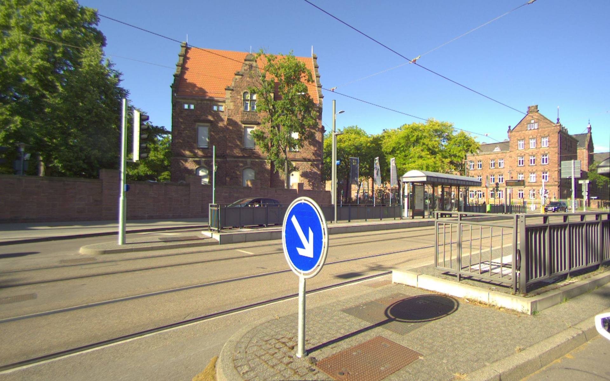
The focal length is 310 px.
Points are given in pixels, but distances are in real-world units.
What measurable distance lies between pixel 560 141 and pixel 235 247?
89.6m

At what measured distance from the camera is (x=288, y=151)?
37.9m

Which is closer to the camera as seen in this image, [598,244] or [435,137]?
[598,244]

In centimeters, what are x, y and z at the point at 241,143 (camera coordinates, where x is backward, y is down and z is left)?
(-3637, -556, 769)

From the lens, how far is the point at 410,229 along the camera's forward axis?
15.2m

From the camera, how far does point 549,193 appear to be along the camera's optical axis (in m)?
70.1

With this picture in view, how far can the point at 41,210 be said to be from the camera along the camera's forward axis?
48.7 ft

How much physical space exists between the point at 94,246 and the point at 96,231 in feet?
15.5

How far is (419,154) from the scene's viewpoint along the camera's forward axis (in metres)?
47.1

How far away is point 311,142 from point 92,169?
24.6m

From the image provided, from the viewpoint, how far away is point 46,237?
10667mm

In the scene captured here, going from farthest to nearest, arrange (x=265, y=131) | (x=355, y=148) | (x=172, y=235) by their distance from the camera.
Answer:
(x=355, y=148)
(x=265, y=131)
(x=172, y=235)

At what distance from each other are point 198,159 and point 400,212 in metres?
24.8

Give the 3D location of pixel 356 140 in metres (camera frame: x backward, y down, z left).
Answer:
(-54.80, -8.82, -8.58)

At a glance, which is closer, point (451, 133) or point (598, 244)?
point (598, 244)

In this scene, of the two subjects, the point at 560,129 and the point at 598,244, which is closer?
the point at 598,244

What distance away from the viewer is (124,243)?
875cm

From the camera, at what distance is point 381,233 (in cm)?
1348

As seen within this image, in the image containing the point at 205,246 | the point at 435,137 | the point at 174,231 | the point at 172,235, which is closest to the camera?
the point at 205,246

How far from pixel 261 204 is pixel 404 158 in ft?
117

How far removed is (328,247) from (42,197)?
1435 centimetres

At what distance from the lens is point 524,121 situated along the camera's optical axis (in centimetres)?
7394

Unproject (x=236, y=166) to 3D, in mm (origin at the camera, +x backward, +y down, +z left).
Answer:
(-36228, -2963, 8216)
